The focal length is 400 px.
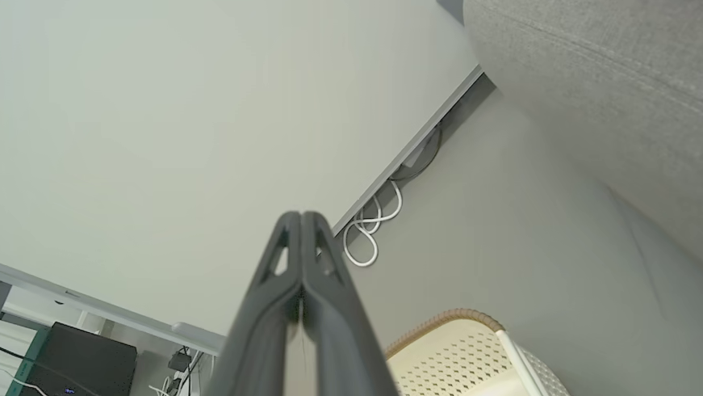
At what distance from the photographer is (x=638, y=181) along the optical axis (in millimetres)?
265

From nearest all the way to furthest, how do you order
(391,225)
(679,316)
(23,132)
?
(679,316), (23,132), (391,225)

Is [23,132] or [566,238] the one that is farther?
[23,132]

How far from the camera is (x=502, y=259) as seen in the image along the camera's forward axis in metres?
0.625

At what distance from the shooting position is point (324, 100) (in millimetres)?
728

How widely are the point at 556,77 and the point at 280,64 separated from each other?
1.614 ft

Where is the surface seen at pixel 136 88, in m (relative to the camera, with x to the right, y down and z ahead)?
(-0.369, -0.189, 0.636)

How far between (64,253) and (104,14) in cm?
50.9

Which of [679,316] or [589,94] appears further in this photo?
[679,316]

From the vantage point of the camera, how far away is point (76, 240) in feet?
2.501

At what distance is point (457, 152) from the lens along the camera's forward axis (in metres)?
0.815

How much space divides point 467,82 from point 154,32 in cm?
56.5

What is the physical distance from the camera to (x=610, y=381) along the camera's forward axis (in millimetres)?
449

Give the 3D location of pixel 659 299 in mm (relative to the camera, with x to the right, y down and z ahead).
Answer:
(332, 110, 453)

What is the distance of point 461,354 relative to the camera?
1.624ft

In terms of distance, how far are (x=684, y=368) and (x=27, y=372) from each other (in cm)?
210.2

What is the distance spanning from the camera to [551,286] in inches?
21.65

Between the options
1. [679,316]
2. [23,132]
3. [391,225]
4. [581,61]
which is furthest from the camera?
[391,225]

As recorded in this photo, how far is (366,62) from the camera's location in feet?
2.324

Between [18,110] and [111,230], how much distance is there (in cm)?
28.3

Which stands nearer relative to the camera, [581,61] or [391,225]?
[581,61]

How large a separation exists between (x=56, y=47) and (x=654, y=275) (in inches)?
34.68

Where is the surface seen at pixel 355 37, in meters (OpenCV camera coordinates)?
(0.005, -0.275, 0.681)
